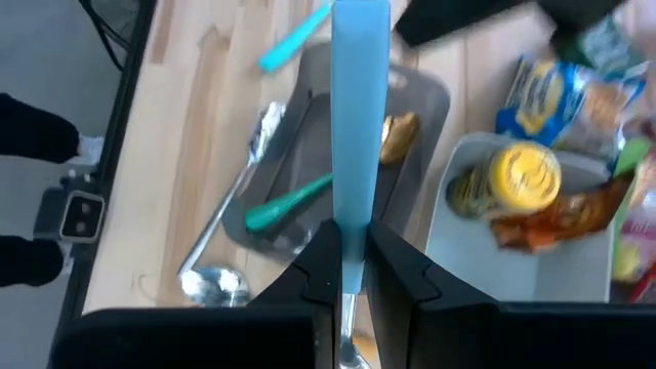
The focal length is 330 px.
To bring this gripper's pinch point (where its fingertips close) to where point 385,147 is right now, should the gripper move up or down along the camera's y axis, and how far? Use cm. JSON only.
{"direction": "up", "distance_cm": 5.3}

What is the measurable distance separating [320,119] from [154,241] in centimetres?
21.3

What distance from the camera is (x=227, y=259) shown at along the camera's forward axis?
0.333 metres

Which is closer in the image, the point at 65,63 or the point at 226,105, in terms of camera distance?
the point at 226,105

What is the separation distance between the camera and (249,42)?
0.388m

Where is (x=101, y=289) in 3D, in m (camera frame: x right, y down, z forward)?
(-0.220, 0.106, 0.324)

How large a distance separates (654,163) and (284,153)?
1.065ft

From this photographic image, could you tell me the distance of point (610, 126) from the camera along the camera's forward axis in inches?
11.51

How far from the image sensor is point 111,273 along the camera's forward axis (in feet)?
1.077

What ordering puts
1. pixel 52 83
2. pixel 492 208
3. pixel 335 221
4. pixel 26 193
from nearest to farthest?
1. pixel 335 221
2. pixel 492 208
3. pixel 26 193
4. pixel 52 83

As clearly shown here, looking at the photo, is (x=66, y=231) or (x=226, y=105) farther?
(x=226, y=105)

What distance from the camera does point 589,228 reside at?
254 mm

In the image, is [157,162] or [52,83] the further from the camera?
[52,83]

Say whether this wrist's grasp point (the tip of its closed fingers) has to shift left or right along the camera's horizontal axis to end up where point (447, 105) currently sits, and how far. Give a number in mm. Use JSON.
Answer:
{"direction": "right", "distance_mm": 97}

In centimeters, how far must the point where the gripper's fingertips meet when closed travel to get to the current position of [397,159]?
24.8

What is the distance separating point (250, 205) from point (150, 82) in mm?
187

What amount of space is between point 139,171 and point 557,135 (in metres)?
0.416

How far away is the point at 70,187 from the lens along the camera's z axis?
29.9 centimetres

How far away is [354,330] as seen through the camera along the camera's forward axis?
12.52 inches

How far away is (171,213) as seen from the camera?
34.2 cm

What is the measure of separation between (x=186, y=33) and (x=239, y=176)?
0.620 feet

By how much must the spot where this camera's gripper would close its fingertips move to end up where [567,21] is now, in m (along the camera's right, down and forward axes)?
(0.086, -0.082, 0.023)

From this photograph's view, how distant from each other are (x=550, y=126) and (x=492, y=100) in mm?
79

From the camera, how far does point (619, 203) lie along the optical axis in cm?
24.4

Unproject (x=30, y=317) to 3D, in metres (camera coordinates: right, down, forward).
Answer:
(-0.929, 0.428, 1.040)

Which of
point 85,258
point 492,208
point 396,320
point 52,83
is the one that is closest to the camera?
point 396,320

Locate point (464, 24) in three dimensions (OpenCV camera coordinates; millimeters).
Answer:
(48, -55, 116)
